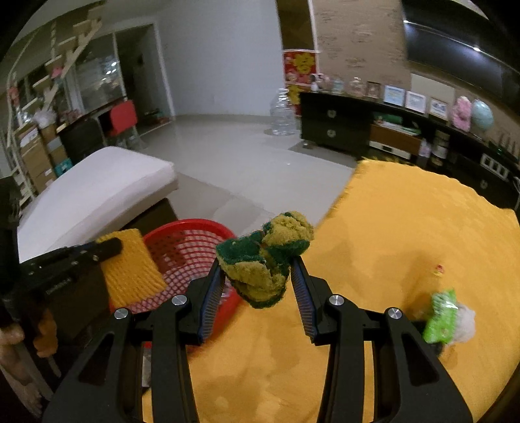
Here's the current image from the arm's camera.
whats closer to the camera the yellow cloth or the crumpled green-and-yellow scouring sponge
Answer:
the crumpled green-and-yellow scouring sponge
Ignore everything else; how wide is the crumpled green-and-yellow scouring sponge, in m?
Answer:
about 0.049 metres
